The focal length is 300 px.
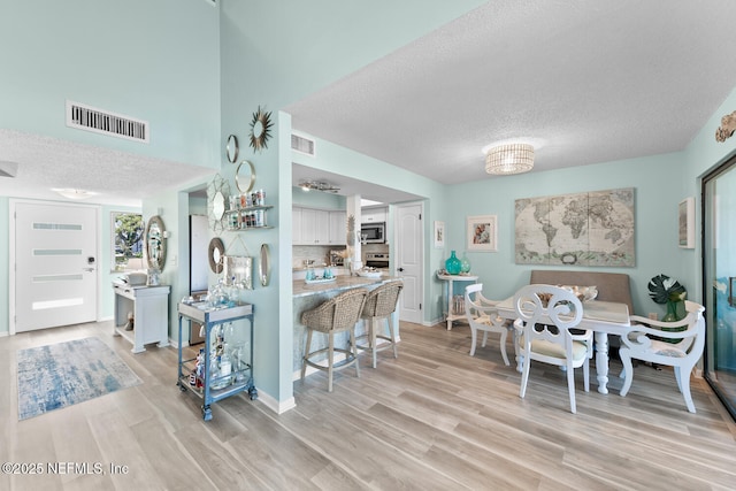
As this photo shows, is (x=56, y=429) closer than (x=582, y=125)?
Yes

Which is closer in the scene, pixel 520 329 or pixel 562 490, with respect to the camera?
pixel 562 490

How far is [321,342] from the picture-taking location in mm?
3328

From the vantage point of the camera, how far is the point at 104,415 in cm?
236

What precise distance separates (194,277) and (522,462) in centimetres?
414

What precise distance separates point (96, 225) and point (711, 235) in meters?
8.31

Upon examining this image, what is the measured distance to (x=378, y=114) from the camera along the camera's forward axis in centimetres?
253

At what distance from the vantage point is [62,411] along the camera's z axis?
7.93 feet

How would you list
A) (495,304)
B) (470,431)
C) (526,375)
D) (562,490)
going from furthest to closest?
(495,304), (526,375), (470,431), (562,490)

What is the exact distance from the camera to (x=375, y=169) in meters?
3.82

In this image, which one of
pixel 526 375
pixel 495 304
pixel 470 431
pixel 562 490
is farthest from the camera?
pixel 495 304

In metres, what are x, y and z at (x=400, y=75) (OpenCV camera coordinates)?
(0.21, -1.11, 1.96)

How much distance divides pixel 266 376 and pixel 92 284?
4741mm

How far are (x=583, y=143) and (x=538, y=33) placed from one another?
7.08 feet

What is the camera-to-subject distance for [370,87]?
6.94ft

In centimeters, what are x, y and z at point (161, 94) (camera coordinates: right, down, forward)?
(-191, -139, 276)

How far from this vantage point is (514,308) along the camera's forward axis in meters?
2.72

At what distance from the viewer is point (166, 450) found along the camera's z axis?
1.96m

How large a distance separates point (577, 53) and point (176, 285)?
185 inches

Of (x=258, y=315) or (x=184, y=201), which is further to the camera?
(x=184, y=201)

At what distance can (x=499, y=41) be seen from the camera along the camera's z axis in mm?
1633

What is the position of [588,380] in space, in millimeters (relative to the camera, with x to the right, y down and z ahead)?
(1991, 1217, 2707)

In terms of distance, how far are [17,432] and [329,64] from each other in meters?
3.41
